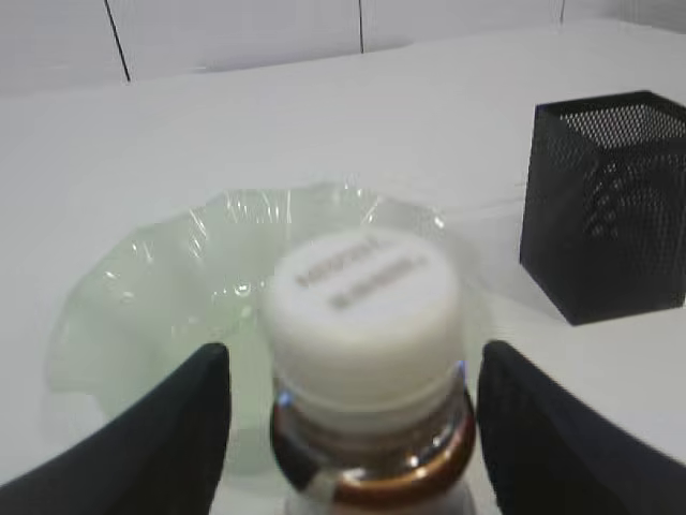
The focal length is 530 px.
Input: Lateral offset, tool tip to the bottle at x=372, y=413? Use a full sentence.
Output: To be in line with the bottle at x=372, y=413, the fingertips should slide 2 millimeters right.
